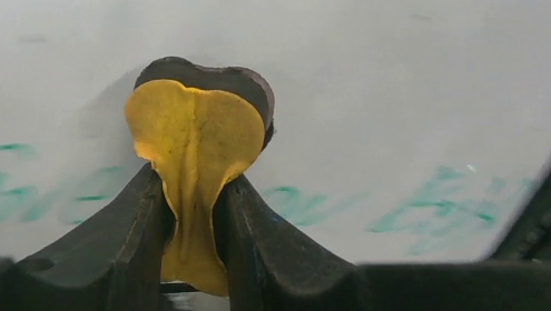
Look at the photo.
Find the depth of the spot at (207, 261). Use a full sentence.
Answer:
Relative to the camera, the spot at (207, 261) sits at a depth of 5.1 inches.
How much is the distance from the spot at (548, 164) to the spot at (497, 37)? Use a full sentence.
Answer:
The direct distance between the spot at (548, 164) and the spot at (497, 37) works out to 3.0 inches.
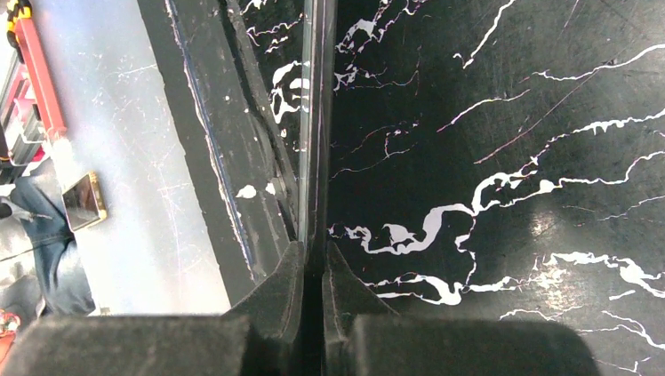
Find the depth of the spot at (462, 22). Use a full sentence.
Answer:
Relative to the camera, the spot at (462, 22) sits at a depth of 8.7 inches.
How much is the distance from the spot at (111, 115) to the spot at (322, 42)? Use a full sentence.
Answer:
The direct distance between the spot at (111, 115) and the spot at (322, 42) works out to 21.0 inches.
